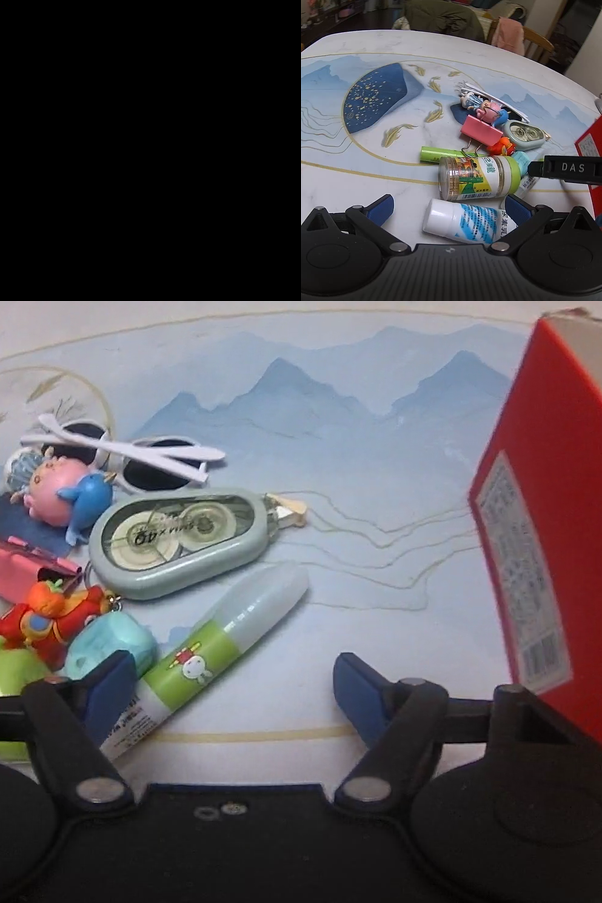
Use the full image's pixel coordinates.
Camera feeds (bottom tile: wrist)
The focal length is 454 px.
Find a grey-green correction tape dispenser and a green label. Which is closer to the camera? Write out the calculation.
Grey-green correction tape dispenser: at (178, 541), depth ≈ 19.7 cm
Green label: at (221, 644), depth ≈ 16.9 cm
Comparison: 16.9 < 19.7
Closer: green label
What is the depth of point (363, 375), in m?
0.26
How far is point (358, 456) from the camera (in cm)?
22.9
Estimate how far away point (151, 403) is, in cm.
26.7
